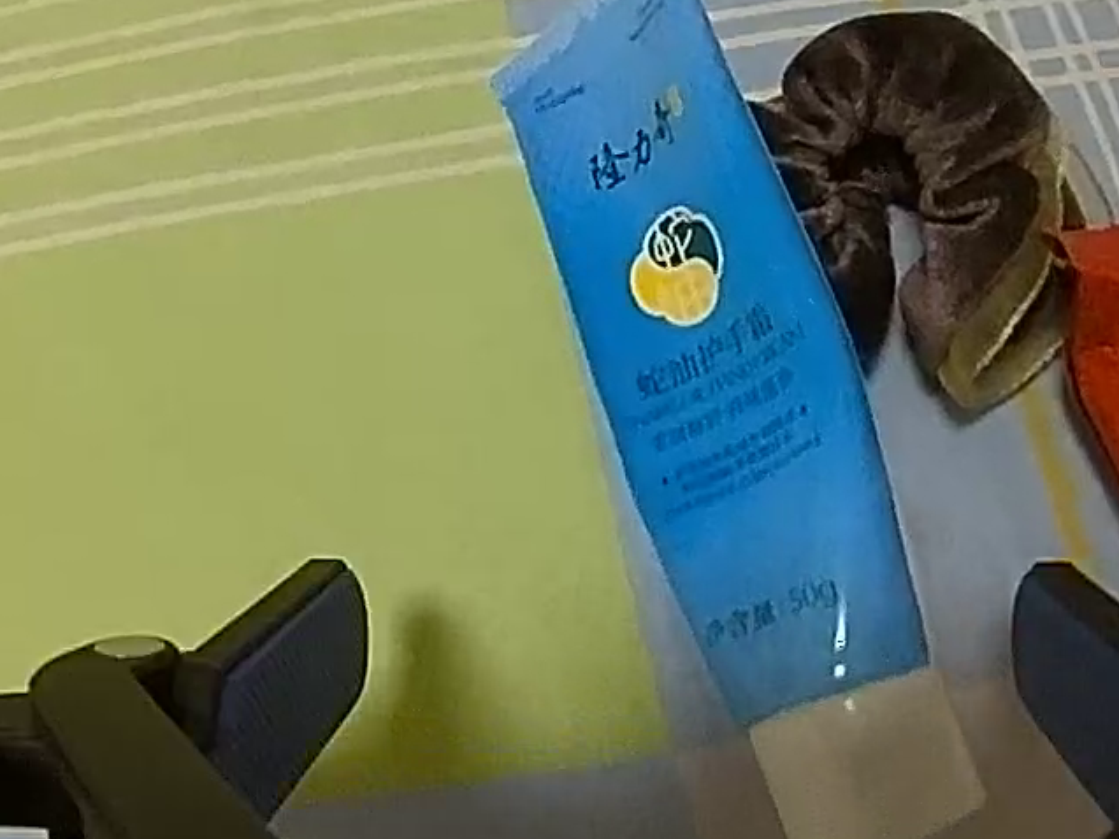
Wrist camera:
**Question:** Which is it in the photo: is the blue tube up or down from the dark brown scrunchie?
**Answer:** down

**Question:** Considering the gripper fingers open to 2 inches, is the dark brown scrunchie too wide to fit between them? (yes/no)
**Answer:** no

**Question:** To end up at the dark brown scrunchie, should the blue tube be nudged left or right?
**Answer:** right

